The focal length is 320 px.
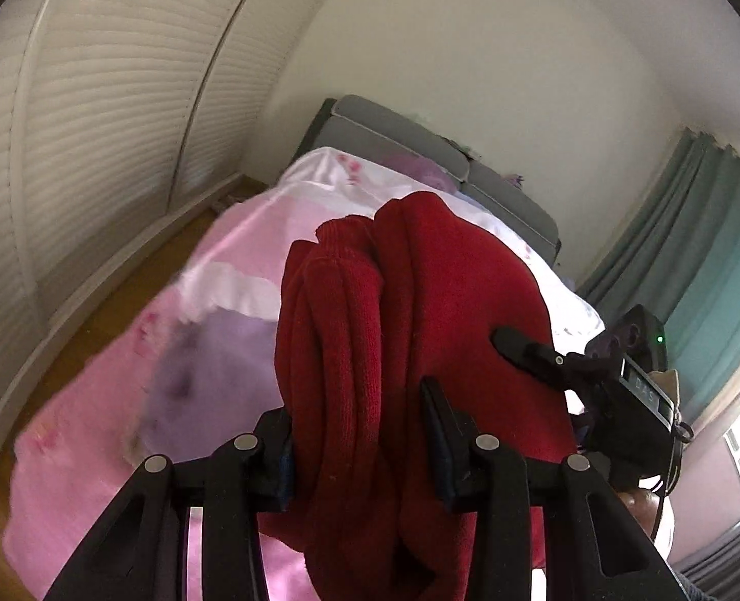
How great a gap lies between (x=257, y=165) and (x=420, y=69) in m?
1.285

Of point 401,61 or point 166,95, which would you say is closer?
point 166,95

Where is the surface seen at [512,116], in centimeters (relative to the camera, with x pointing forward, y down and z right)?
(174.0, -127.5, 98.8)

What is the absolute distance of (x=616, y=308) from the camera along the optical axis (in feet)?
6.286

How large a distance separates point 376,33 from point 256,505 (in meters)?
2.258

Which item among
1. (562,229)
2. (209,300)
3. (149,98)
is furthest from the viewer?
(562,229)

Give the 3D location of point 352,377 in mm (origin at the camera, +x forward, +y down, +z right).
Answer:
(89, 22, -5)

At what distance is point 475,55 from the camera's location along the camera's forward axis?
1525mm

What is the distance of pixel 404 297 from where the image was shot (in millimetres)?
115

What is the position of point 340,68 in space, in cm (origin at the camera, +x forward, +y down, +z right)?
(161.7, -149.3, -18.1)

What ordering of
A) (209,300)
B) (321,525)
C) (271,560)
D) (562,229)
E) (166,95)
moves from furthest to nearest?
(562,229) → (166,95) → (209,300) → (271,560) → (321,525)

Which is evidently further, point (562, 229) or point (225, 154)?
point (562, 229)

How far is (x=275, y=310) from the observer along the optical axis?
468 millimetres

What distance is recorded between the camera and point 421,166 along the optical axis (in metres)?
1.138

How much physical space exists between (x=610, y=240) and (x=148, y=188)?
3.210 meters

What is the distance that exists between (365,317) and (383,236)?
0.165 feet

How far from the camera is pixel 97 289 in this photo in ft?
2.631

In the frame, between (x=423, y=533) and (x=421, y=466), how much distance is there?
0.072 ft

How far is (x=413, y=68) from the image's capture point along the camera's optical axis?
1610 mm

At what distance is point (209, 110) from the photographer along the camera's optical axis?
1108 mm

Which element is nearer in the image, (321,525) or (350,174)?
(321,525)

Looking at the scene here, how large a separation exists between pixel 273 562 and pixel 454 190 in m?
1.246

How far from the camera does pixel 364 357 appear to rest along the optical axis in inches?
3.57
